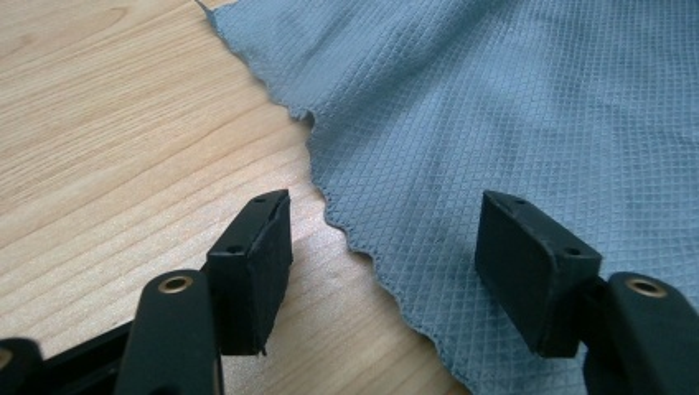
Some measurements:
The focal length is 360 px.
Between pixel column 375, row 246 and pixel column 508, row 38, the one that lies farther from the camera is pixel column 508, row 38.
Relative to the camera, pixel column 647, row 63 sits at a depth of 5.9 inches.
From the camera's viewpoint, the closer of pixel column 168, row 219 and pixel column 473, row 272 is pixel column 473, row 272.
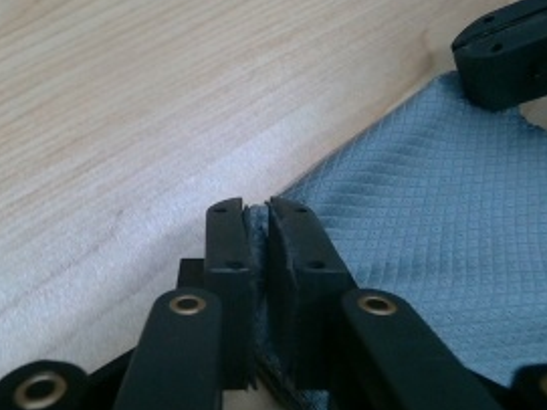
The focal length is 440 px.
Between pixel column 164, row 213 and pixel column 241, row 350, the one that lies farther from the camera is pixel column 164, row 213.
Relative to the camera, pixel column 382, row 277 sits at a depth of 4.0 inches.
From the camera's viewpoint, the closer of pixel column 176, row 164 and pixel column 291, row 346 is pixel column 291, row 346.
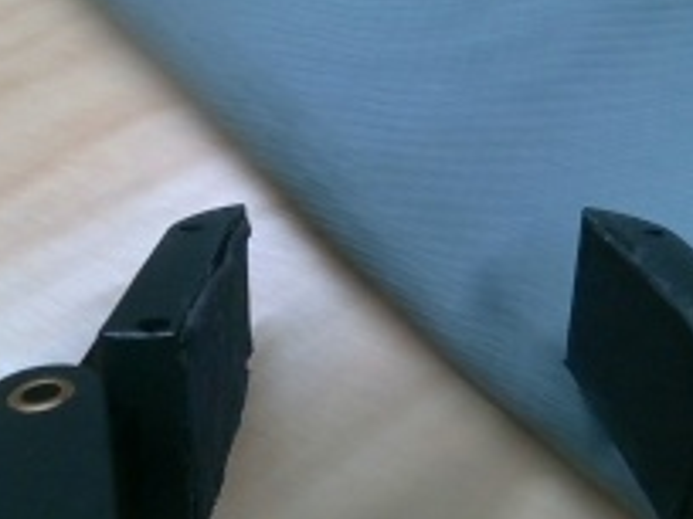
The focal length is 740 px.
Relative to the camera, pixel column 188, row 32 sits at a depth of 5.3 inches.
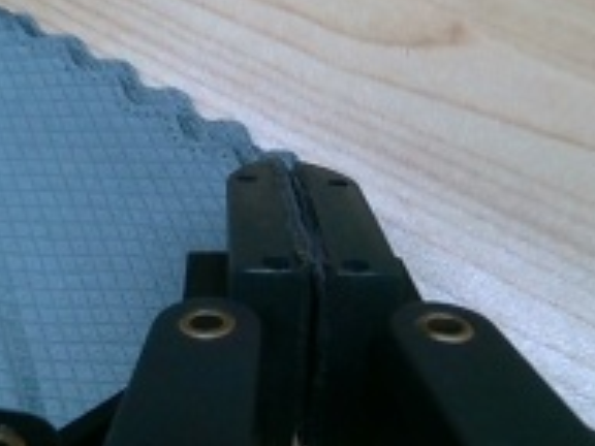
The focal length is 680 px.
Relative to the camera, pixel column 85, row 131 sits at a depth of 4.4 inches.
